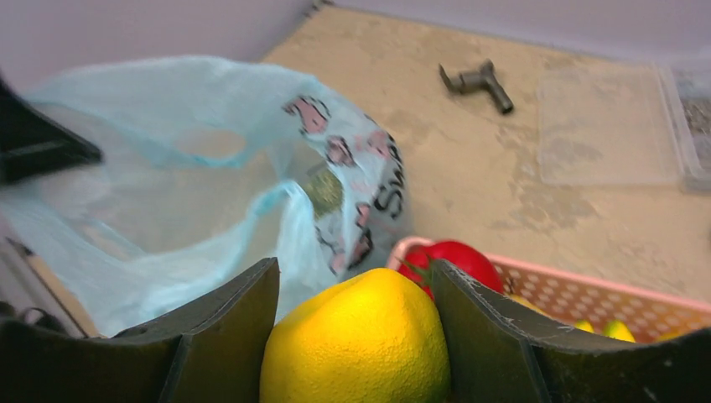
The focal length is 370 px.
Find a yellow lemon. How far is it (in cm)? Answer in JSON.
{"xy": [352, 357], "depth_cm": 10.0}
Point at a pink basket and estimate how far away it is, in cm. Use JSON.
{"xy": [587, 290], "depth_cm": 29.0}
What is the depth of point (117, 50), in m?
0.57
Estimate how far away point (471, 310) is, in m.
0.10
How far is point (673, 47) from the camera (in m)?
0.49
